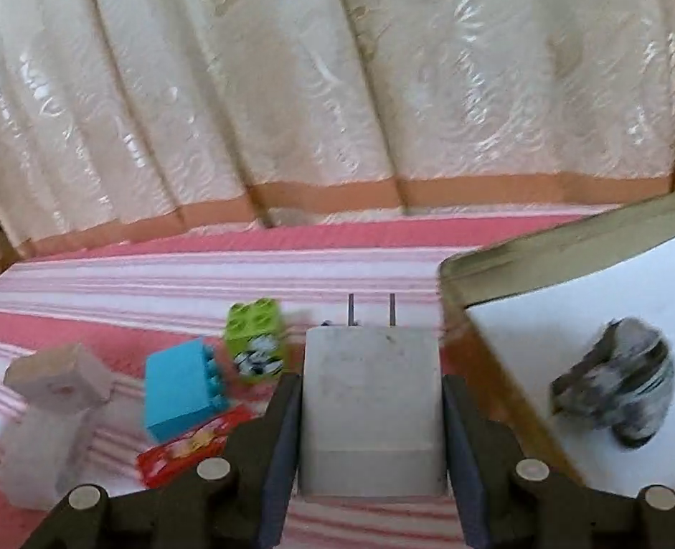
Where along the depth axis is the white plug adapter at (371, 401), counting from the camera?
10.4 cm
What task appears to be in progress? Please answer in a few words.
Picking up and moving a white plug adapter.
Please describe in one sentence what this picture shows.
A gripper holds a white plug adapter above a striped cloth, with several small colourful objects to the left, an open box containing a grey object to the right, and a pale curtain behind.
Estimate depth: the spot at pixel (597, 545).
5.8 cm
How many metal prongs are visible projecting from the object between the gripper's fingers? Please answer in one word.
Two
